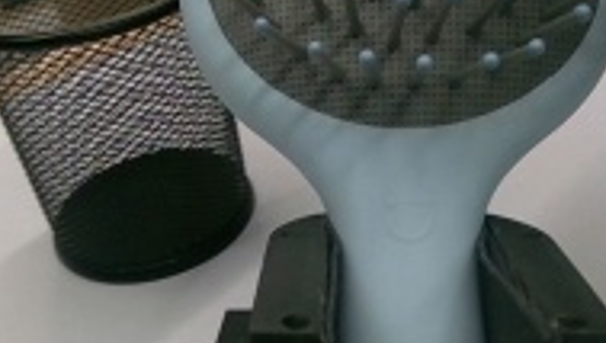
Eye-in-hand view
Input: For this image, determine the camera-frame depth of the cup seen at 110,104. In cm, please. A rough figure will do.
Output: Looks like 22 centimeters.
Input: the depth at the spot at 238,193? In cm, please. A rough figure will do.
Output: It's about 27 centimeters away.
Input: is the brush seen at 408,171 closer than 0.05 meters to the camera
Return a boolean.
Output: False
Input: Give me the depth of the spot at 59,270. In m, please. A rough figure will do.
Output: 0.27 meters from the camera.
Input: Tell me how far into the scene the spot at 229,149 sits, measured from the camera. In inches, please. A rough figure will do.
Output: Maybe 10 inches.
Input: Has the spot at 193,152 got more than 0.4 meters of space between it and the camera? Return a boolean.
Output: False
